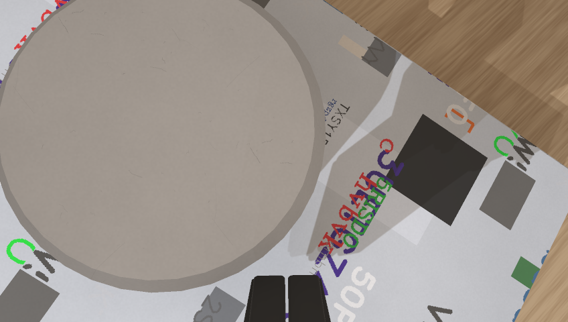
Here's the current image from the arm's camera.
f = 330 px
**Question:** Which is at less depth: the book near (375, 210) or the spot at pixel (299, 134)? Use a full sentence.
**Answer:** Of the book near (375, 210) and the spot at pixel (299, 134), the one in front from the camera's view is the spot at pixel (299, 134).

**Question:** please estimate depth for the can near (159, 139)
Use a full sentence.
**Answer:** Along the camera's viewing axis, the can near (159, 139) is 3.2 inches out.

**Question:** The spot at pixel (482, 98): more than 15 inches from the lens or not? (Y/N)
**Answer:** N

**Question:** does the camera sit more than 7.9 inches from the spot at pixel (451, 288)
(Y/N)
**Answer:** N

